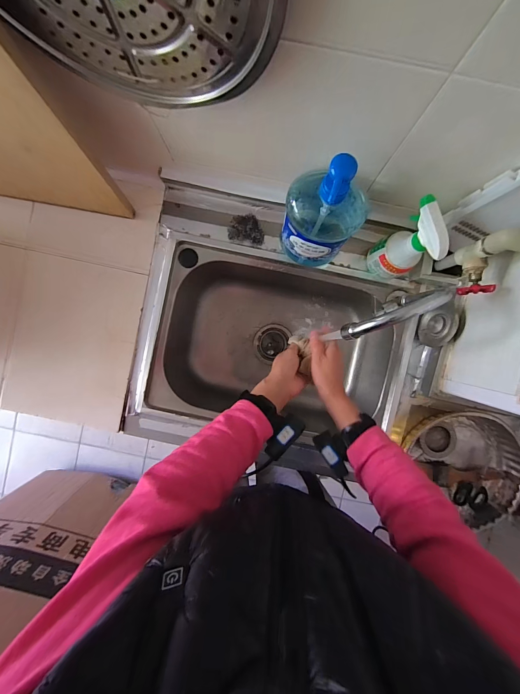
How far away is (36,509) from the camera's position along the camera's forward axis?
105.7cm

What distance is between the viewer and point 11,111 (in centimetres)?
37.0

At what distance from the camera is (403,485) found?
1.301 feet

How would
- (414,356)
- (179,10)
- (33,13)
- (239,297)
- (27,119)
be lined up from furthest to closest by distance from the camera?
(239,297) > (414,356) > (27,119) > (33,13) > (179,10)

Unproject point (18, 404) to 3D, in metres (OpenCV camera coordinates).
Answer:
(-0.521, 0.125, 0.665)

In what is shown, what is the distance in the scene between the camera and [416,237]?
465mm

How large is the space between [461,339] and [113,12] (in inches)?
25.12

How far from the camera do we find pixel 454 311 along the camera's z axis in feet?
1.85

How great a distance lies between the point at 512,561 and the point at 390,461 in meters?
0.48

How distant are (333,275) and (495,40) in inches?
18.43

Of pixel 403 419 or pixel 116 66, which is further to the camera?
pixel 403 419

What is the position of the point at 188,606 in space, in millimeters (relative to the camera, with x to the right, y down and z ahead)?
(-46, 167, 199)

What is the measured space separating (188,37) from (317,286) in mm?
556

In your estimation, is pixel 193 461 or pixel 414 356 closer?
pixel 193 461

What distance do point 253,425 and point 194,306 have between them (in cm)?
43.1

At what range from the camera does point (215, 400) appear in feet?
2.72

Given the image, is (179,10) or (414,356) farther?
(414,356)

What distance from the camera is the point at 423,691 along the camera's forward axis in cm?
17.4

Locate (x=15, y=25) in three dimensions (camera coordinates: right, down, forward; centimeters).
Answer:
(-23.3, -30.6, 29.4)

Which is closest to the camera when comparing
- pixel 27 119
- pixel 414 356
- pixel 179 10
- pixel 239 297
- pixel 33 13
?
pixel 179 10

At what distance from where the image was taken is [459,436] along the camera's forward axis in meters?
0.65

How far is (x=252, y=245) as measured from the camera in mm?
622

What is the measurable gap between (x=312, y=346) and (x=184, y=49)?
405 mm
